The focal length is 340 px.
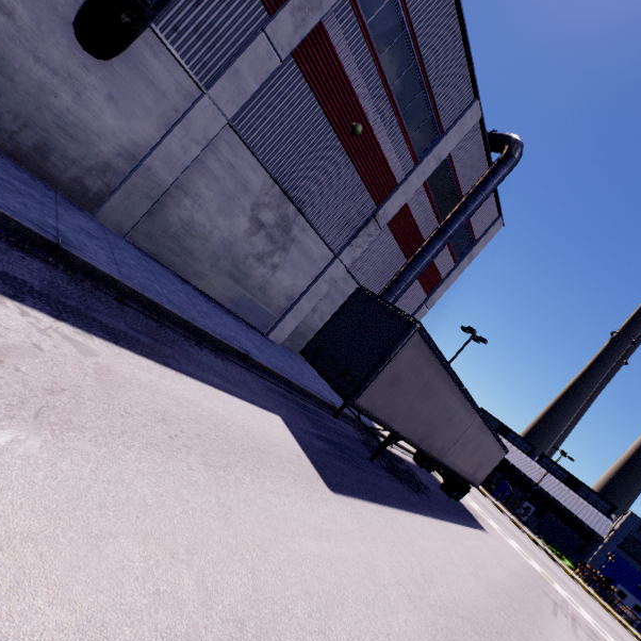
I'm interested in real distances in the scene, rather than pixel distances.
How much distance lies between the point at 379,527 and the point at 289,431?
267 cm

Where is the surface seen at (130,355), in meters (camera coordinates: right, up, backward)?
(-2.91, -0.53, -5.30)

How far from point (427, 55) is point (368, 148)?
13.7ft

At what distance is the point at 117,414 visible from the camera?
3.90m

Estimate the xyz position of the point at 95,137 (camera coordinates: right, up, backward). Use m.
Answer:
(-6.10, 4.95, -9.39)

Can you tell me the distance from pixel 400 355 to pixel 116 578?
7.57m

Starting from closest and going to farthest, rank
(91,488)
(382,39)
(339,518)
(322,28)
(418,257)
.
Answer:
(91,488) < (339,518) < (322,28) < (382,39) < (418,257)

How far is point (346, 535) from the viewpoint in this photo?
551 cm

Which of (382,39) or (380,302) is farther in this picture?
(382,39)

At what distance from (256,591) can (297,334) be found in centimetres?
1393

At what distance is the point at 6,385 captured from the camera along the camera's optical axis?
10.2ft

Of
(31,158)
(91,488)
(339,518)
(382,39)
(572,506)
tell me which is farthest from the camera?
(572,506)

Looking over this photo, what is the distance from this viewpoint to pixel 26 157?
885 cm

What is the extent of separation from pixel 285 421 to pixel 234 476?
12.0 feet

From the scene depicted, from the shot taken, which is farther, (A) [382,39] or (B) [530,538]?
(B) [530,538]

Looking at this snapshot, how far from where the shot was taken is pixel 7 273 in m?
4.72

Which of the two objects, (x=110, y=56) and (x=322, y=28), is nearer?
(x=110, y=56)

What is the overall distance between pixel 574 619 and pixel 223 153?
23.4 m

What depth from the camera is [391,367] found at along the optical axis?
9052 millimetres

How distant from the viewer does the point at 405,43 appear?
1302cm

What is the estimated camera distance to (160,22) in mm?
9006

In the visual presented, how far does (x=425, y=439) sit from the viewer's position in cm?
1235

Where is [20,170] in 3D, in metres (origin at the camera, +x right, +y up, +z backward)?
(-7.31, 3.65, -8.49)
